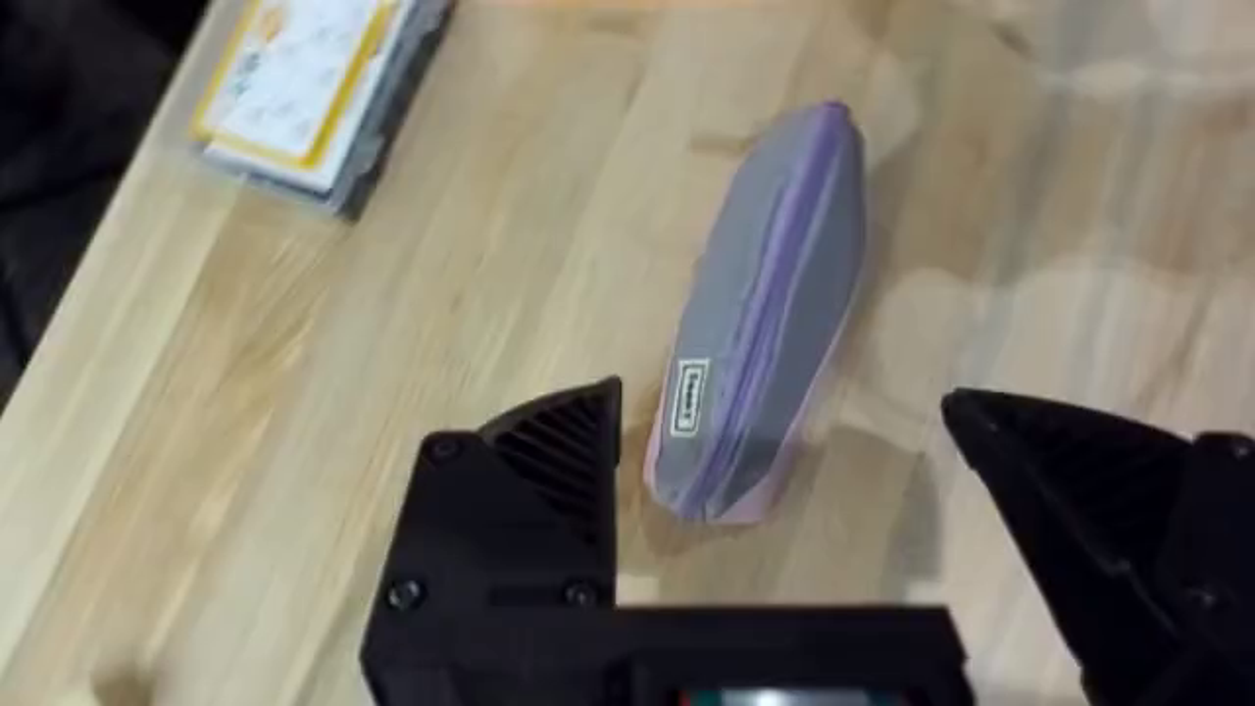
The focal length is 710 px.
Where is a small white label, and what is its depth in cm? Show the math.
Pixel: (691, 381)
Opposite edges: (681, 435), (694, 360)
Size in pixels = sqrt((694 - 681)^2 + (435 - 360)^2) = 76 px
True size: about 3.6 cm
Distance from the camera = focal length * true size / size in pixels = 710 * 3.6 / 76 = 33.6 cm
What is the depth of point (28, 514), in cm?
45.0
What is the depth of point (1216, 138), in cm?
40.6
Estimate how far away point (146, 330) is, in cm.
46.6
